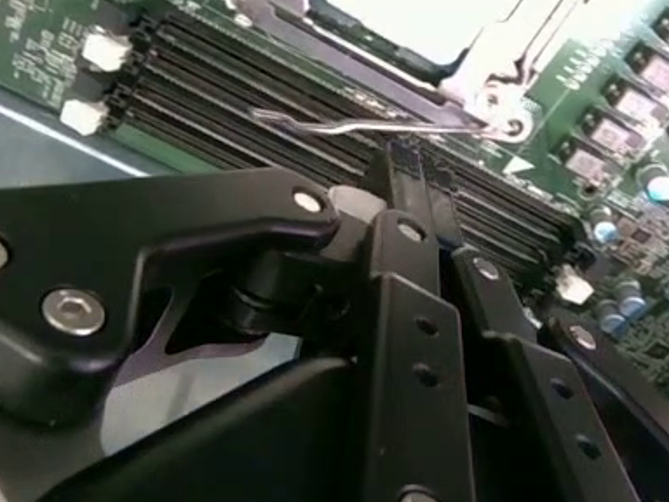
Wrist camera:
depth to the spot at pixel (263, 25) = 7.0 inches
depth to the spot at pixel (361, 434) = 2.8 inches
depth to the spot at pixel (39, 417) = 2.8 inches
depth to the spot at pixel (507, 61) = 7.0 inches
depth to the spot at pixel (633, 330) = 9.2 inches
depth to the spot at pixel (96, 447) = 2.9 inches
